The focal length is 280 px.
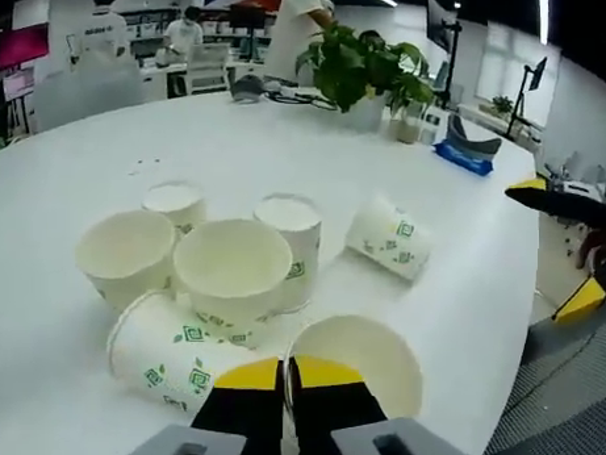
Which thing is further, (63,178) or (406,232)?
(63,178)

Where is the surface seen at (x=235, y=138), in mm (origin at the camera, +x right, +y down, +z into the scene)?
(-146, -196, 578)

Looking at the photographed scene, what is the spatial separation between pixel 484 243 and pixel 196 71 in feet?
9.794

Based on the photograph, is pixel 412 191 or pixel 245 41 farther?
pixel 245 41

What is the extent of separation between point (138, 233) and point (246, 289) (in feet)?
0.307

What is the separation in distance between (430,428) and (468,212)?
396mm

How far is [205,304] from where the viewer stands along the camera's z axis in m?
0.151

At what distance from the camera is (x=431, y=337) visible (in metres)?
0.231

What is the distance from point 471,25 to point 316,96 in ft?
17.934

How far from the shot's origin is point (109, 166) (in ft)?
1.398

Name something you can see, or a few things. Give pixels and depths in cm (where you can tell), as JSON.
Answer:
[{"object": "potted plant", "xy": [363, 63], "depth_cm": 60.1}, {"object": "round white table", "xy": [54, 162], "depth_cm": 43.0}, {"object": "grey mesh chair", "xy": [593, 412]}]

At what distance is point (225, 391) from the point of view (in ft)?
0.255

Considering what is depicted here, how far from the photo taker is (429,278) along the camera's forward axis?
0.297m

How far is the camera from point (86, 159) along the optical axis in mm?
446

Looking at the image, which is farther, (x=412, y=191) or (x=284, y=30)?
(x=284, y=30)

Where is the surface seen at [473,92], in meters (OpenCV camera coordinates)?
(3.388, -2.598, 4.212)

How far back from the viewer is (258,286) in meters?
0.156

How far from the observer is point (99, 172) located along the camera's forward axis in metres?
0.405
